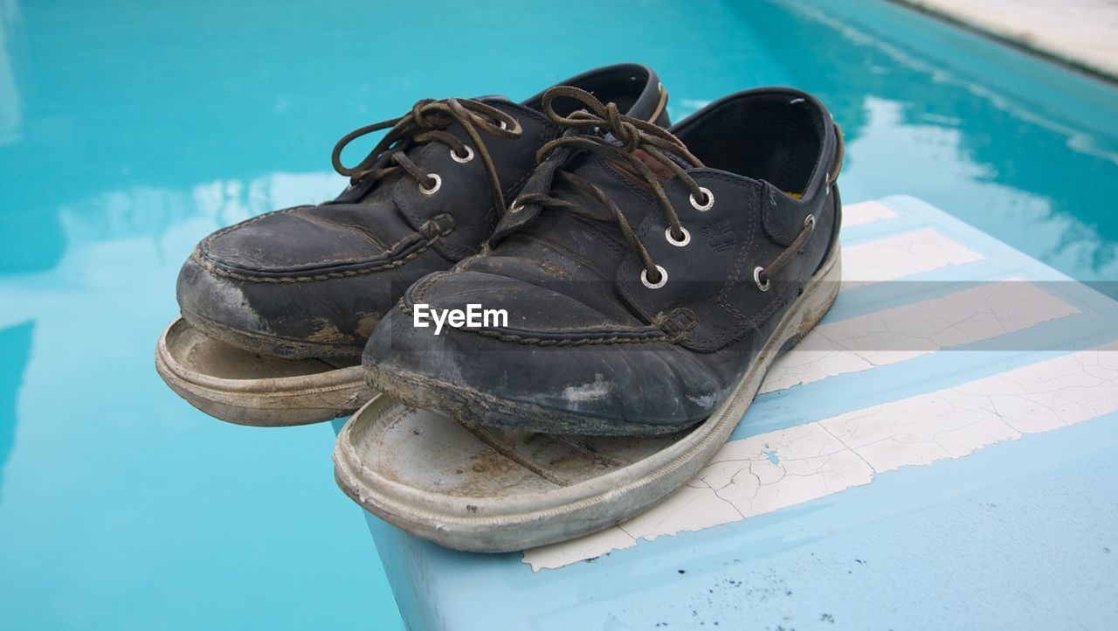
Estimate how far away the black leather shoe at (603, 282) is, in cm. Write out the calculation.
Edge pixels: (796, 90), (486, 427)
Actual size across the view ≈ 17.4 cm
Size in the image = √((796 - 486)² + (427 - 90)²) = 458 px
Focal length ≈ 1280 px
Distance = focal length · actual size / size in the image = 1280 · 17.4 / 458 = 48.6 cm
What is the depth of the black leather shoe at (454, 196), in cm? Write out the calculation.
Edge pixels: (226, 343), (620, 63)
Actual size across the view ≈ 20.0 cm
Size in the image = √((620 - 226)² + (343 - 63)²) = 483 px
Distance = focal length · actual size / size in the image = 1280 · 20.0 / 483 = 53.0 cm
